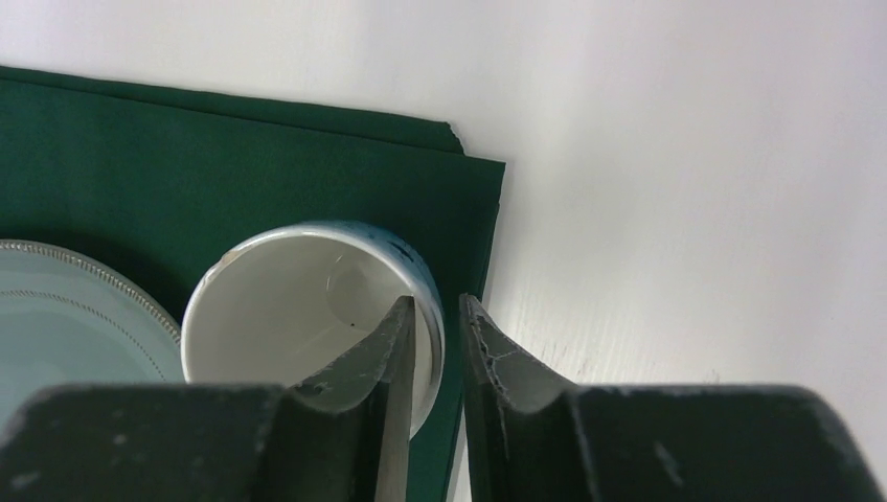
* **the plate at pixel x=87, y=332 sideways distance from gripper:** Left by 19.0 centimeters.
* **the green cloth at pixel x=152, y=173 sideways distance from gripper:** Left by 15.2 centimeters.
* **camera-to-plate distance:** 24.3 centimeters.
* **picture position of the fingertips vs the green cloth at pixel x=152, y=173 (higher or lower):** Lower.
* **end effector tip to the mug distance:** 7.3 centimeters.
